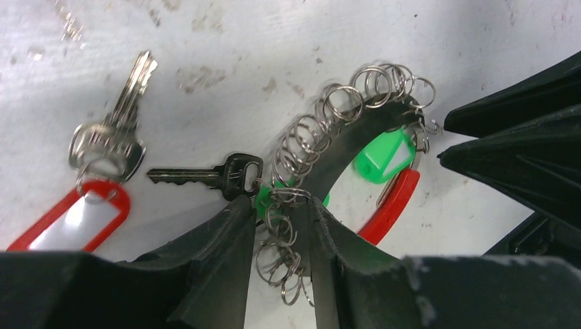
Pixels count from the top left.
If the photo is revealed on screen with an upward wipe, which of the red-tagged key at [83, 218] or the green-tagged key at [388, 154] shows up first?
the red-tagged key
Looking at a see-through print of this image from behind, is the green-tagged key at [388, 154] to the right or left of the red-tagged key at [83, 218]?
left
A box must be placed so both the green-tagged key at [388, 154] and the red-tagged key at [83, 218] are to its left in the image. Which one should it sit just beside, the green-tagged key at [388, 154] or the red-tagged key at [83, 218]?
the green-tagged key
